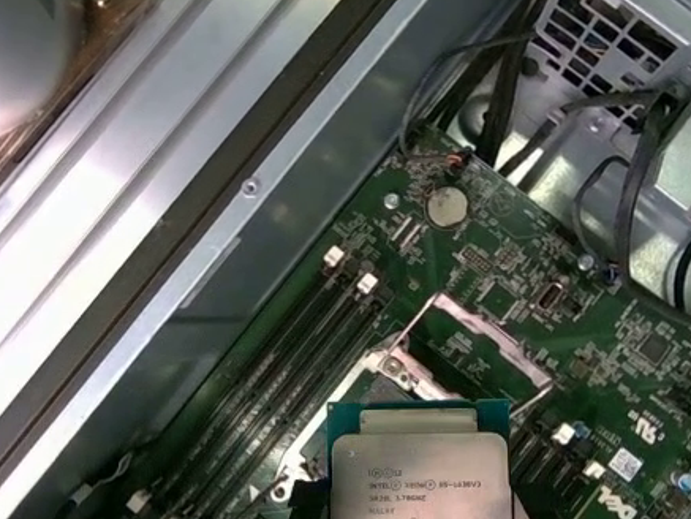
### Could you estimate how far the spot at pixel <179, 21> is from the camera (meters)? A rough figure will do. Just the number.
0.36

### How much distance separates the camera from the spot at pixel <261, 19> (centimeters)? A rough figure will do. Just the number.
35

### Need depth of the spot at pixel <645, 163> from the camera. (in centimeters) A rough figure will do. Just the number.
23

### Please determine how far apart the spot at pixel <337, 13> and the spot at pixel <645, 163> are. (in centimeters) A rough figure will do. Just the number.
14

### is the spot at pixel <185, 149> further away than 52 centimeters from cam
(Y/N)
N

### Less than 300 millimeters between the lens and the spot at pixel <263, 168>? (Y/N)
Y

